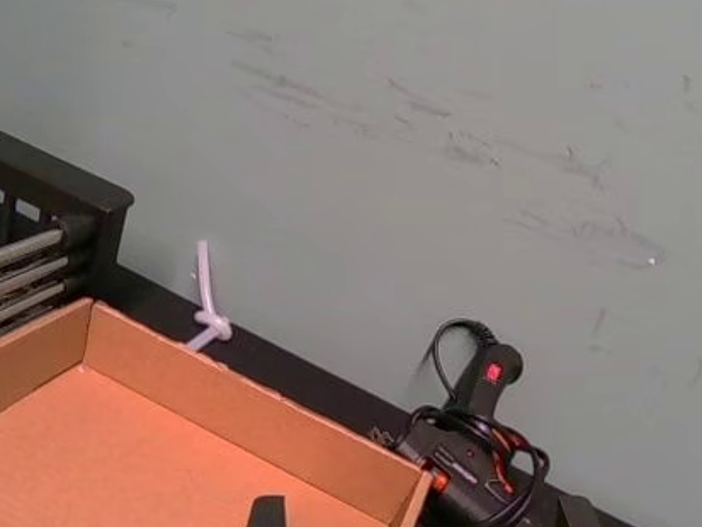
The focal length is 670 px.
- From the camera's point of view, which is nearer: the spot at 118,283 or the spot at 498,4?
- The spot at 498,4.
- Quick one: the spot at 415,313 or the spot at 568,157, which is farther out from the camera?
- The spot at 415,313.
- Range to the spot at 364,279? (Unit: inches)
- 16.5 inches.
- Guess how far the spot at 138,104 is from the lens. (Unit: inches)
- 17.6 inches.
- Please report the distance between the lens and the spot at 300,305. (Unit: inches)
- 17.4 inches.
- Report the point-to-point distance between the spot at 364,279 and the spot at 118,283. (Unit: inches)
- 6.6 inches.
